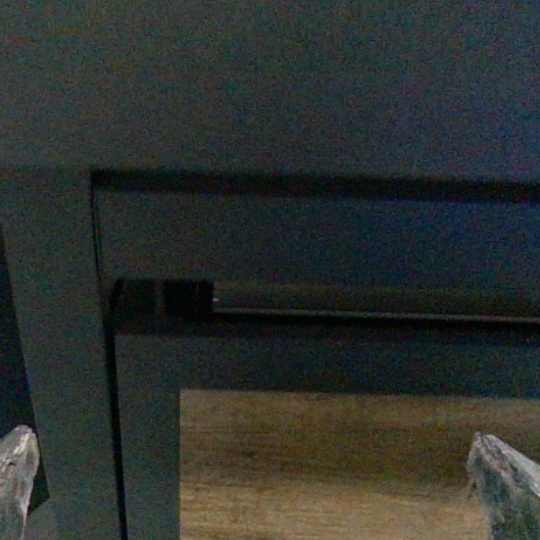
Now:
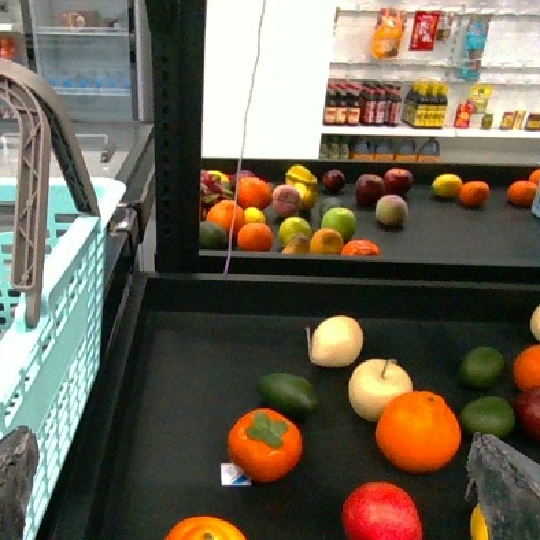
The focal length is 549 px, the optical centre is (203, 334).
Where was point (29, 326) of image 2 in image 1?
moved
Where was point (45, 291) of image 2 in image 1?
moved
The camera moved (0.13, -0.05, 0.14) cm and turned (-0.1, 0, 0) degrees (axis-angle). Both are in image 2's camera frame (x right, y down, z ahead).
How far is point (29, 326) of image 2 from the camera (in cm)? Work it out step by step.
Same point in image 1: it moved, so can't triangulate
Depth by eye ~ 27.7 cm
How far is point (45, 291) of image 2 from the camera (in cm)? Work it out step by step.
Same point in image 1: it moved, so can't triangulate
Depth by eye ~ 28.7 cm
